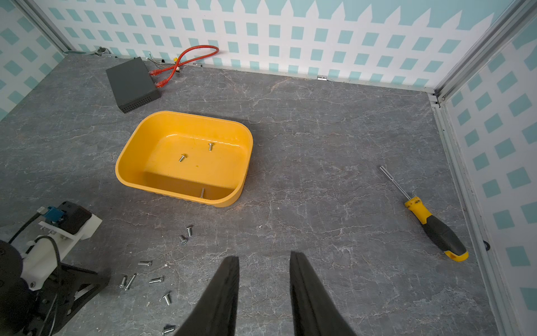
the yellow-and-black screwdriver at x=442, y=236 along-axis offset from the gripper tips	17.4 cm
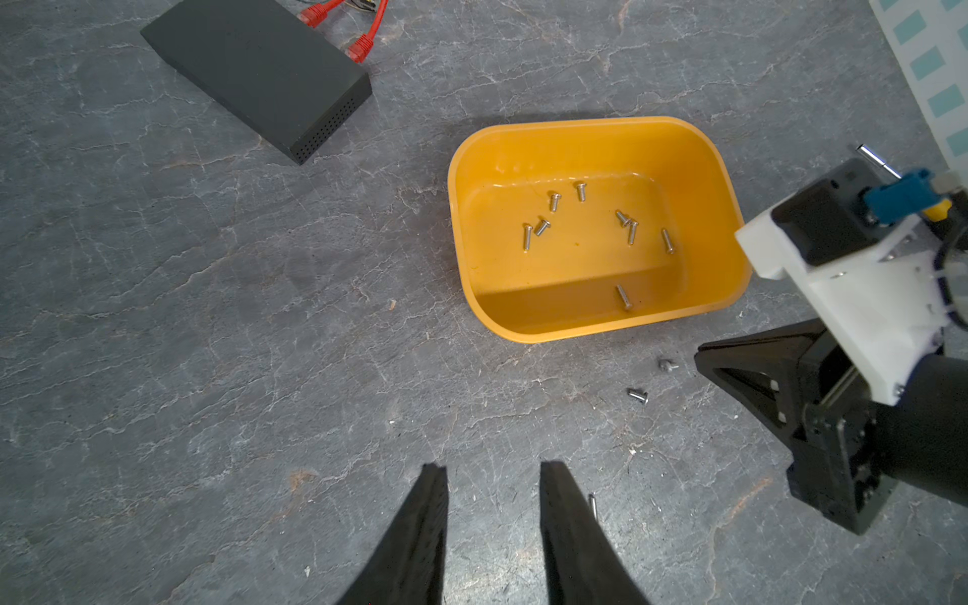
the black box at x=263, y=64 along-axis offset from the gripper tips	28.4 cm
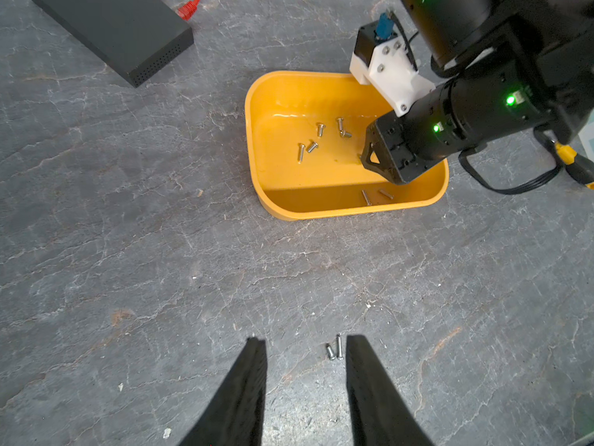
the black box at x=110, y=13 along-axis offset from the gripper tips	30.8 cm
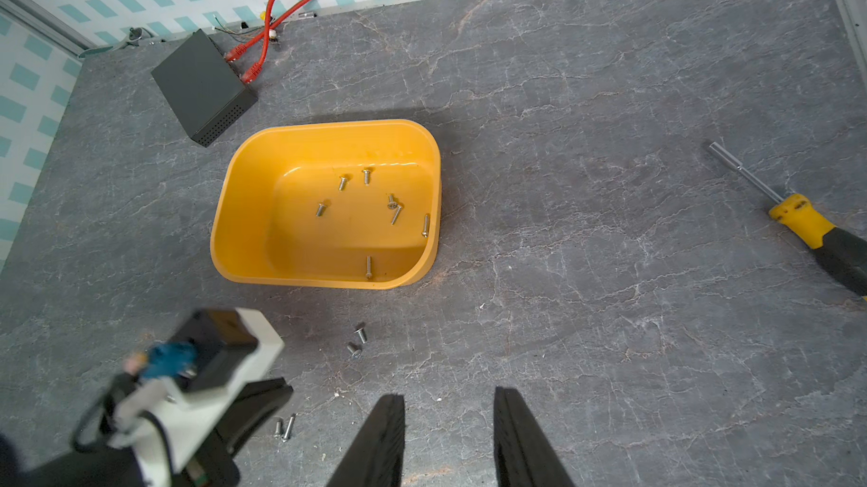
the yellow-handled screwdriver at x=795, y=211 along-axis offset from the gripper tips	20.0 cm
